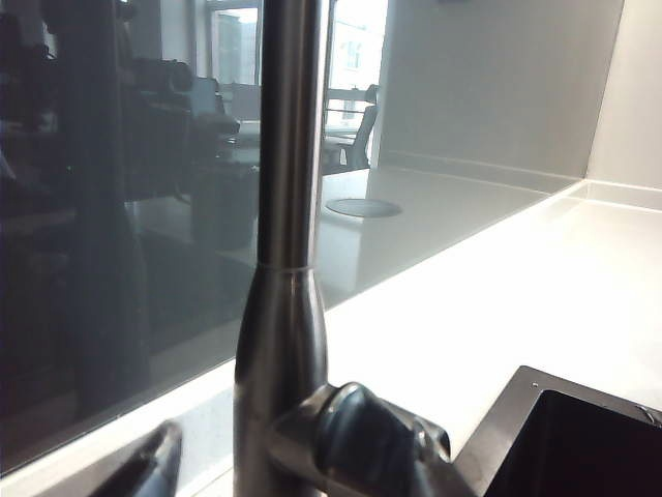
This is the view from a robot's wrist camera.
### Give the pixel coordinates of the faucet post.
[284, 207]

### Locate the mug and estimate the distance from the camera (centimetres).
No mug visible.

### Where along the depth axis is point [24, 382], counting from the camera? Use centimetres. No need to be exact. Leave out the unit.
19

